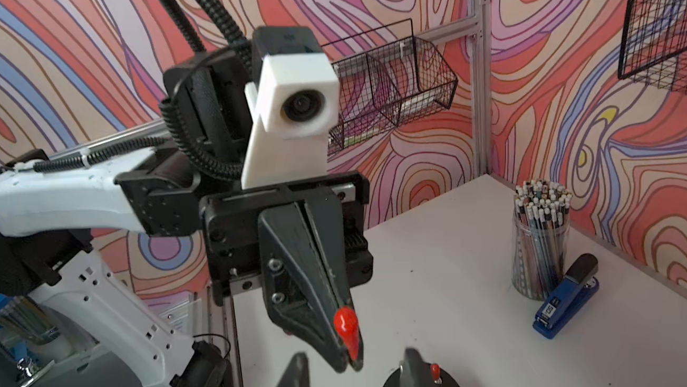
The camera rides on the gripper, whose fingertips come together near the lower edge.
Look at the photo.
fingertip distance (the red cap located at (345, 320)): 5.7 cm.
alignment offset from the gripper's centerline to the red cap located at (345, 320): Left 0.7 cm, down 3.4 cm.
